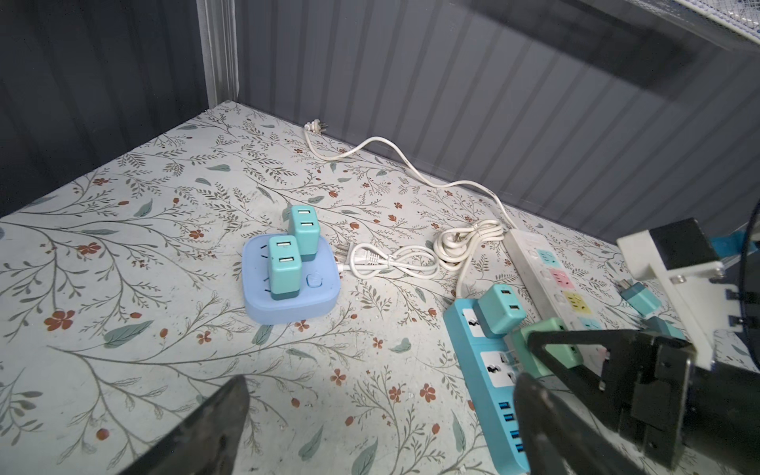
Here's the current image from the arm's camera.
open gripper how much for the plug at (283, 244)? Roughly is fine. Tell me briefly. -> For the plug at (283, 244), the width is 3 centimeters.
Which is farther away in this picture, the plug at (283, 244) or the white power strip at (558, 299)? Use a full sentence. -> Given the plug at (283, 244) and the white power strip at (558, 299), the farther one from the lens is the white power strip.
What's the as-the-crow-flies distance from the plug at (283, 244) to the teal power strip at (481, 353)? Roughly is fine. Use a full sentence. -> The distance separating the plug at (283, 244) and the teal power strip at (481, 353) is roughly 23 centimeters.
